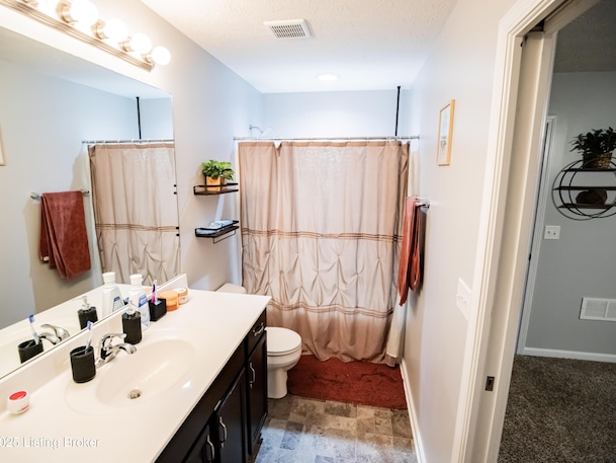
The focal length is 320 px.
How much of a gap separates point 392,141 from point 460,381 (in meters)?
1.77

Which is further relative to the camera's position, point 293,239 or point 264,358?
point 293,239

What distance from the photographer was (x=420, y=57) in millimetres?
2258

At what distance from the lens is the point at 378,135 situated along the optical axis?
11.0ft

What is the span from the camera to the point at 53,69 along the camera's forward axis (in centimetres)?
119

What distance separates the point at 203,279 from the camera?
2284 millimetres

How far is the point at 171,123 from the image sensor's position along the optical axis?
6.04ft

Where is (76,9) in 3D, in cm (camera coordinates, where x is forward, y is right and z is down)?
(117, -86, -83)

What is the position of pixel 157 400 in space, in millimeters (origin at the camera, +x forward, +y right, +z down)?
(1046, -503, 563)

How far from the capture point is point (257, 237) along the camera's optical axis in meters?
2.74

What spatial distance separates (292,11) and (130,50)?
0.82 meters

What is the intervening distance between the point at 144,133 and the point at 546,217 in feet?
9.77

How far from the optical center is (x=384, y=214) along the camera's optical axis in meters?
2.53

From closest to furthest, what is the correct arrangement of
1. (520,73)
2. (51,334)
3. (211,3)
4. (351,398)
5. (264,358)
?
(520,73), (51,334), (211,3), (264,358), (351,398)

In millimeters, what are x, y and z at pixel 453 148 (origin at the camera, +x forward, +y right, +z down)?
(1470, 674, -384)

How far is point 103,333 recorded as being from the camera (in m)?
1.39

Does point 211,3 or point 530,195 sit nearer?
point 530,195

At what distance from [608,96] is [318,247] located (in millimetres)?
2468

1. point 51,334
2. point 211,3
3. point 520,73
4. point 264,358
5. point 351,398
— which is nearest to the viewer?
point 520,73

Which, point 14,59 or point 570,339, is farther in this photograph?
point 570,339

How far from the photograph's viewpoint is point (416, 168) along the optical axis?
239 centimetres

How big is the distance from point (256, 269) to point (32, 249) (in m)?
1.76

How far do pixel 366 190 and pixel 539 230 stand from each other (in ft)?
4.72
